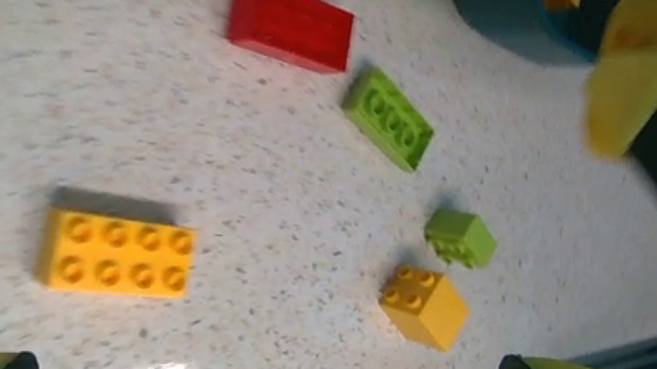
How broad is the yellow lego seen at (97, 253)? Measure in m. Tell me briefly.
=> About 0.030 meters across.
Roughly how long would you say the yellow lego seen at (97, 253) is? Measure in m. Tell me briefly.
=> Roughly 0.064 meters.
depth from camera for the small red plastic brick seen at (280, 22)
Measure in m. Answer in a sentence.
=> The small red plastic brick seen at (280, 22) sits about 0.308 meters away.
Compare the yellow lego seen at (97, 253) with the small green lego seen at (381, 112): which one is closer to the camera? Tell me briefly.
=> The yellow lego, by the look of it.
